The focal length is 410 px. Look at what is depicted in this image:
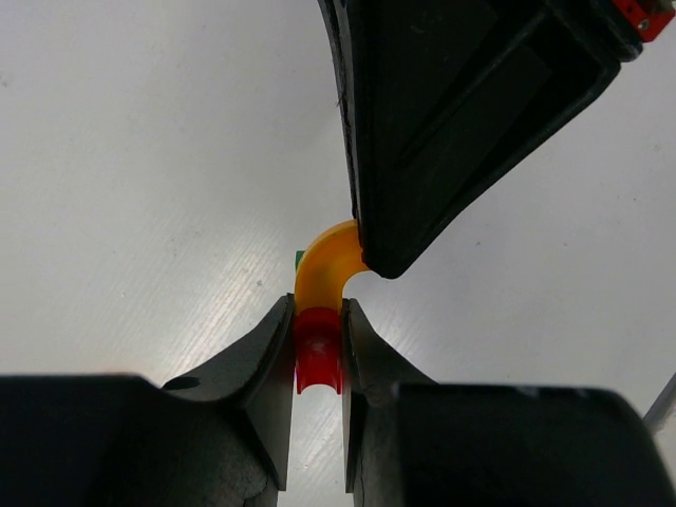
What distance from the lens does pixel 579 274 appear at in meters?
0.317

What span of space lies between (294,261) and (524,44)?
0.767 feet

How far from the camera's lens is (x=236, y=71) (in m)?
0.297

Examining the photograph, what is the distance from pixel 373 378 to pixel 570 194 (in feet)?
0.978

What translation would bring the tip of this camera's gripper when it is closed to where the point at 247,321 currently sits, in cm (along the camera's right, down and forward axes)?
(-6.2, 3.2, 16.5)

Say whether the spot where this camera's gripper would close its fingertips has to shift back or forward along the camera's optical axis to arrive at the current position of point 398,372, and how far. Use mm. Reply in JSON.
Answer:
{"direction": "back", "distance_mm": 69}

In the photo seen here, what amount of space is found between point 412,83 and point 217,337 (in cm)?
26.2

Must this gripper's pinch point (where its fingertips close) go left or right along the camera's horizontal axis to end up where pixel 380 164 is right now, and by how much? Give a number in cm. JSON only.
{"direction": "right", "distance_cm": 1.8}

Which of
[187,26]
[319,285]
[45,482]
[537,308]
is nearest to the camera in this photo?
[45,482]

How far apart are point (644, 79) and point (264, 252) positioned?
31.2 centimetres

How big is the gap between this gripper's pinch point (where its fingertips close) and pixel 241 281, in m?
0.175

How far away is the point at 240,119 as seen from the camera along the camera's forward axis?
0.300 meters

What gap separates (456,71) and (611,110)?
0.912ft

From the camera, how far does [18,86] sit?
0.294 m

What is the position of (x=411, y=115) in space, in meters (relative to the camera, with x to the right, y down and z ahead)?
(0.019, -0.036, 0.105)

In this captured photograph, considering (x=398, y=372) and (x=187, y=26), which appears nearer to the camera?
(x=398, y=372)

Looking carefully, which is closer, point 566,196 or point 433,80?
point 433,80

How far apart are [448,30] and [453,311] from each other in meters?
0.249

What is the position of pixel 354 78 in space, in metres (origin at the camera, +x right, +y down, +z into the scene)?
(0.004, -0.042, 0.097)

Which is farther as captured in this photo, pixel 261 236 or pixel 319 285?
pixel 261 236

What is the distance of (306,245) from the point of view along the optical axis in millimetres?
310

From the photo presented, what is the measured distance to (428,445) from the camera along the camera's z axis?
3.1 centimetres

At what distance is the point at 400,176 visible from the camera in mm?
114

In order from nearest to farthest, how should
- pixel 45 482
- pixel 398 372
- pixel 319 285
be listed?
pixel 45 482 → pixel 398 372 → pixel 319 285

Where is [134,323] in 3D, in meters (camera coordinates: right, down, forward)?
(-0.153, 0.051, 0.312)

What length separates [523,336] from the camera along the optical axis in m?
0.321

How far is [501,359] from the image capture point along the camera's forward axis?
0.322 meters
